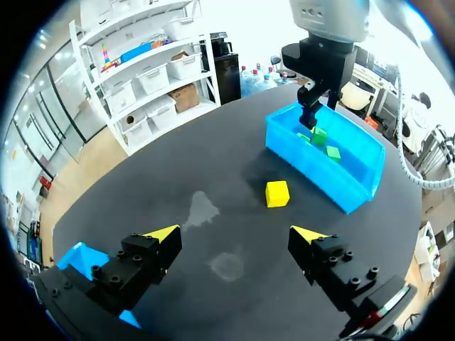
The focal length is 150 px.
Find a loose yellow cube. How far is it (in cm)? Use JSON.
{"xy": [277, 194], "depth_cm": 21.2}
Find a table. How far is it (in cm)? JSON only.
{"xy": [143, 171], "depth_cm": 29.9}
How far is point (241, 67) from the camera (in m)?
1.626
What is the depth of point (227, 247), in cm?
19.9
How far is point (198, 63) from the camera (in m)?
1.107
